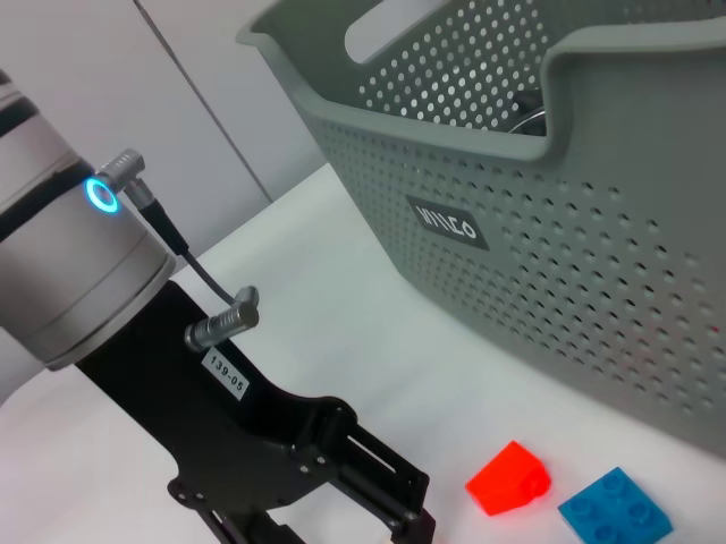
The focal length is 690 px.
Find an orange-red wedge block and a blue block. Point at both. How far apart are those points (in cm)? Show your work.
Orange-red wedge block: pixel (508, 477), depth ~ 29.7 cm
Blue block: pixel (611, 516), depth ~ 27.0 cm
Difference across the image ~ 3.5 cm
Depth difference = 29.7 - 27.0 = 2.7 cm
Distance = sqrt(difference across the image**2 + depth difference**2) = sqrt(3.5**2 + 2.7**2) = 4.4 cm
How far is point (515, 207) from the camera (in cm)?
24.8
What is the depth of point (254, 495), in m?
0.271
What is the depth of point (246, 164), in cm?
70.1
